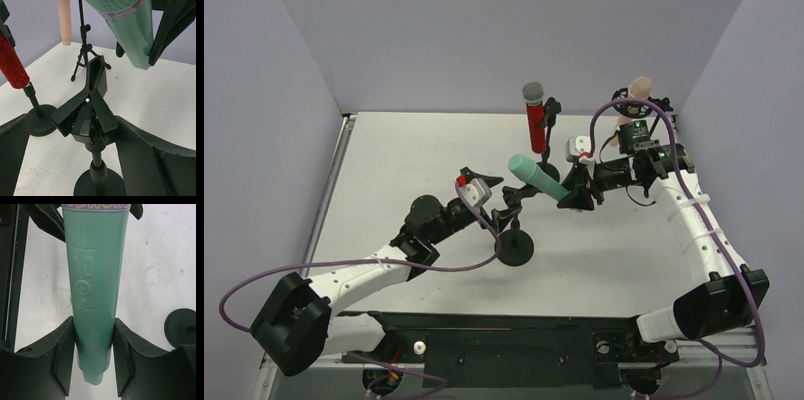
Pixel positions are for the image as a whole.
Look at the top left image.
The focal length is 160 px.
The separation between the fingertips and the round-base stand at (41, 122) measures thirteen inches.
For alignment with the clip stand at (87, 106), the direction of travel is right.
